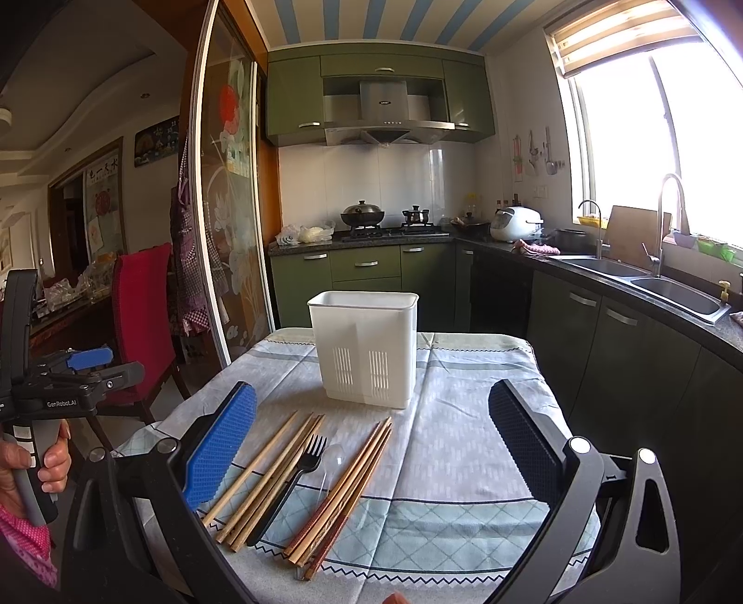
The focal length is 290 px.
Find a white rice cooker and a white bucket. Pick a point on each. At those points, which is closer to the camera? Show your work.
White rice cooker: at (511, 223), depth ~ 145.6 cm
White bucket: at (365, 332), depth ~ 36.5 cm
Compare the depths: 36.5 < 145.6
Answer: white bucket
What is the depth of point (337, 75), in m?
1.580
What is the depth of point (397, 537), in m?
0.204
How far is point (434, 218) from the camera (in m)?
2.367
